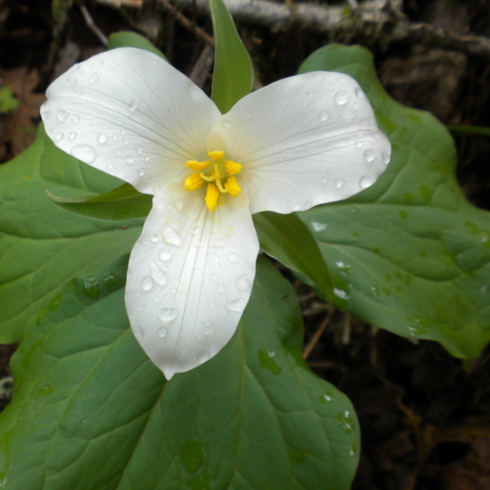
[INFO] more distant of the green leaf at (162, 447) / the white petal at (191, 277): the green leaf
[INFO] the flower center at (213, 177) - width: 1.6 centimeters
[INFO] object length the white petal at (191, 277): 5.1 centimeters
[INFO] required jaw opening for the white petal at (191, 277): 3.3 centimeters
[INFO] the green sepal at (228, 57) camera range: 15.9 centimeters
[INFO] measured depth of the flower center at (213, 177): 16.5 centimeters
